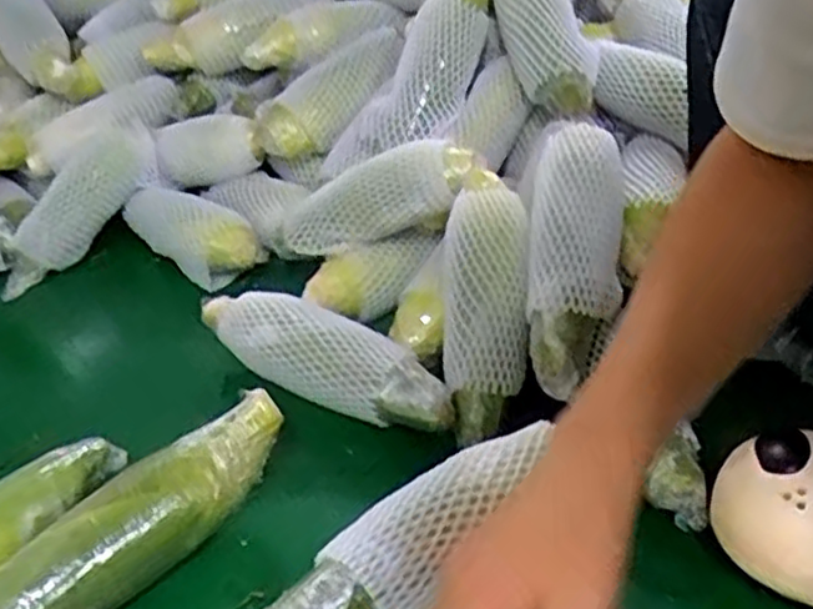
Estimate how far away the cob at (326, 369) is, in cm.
68.7
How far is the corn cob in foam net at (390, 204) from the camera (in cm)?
78.4
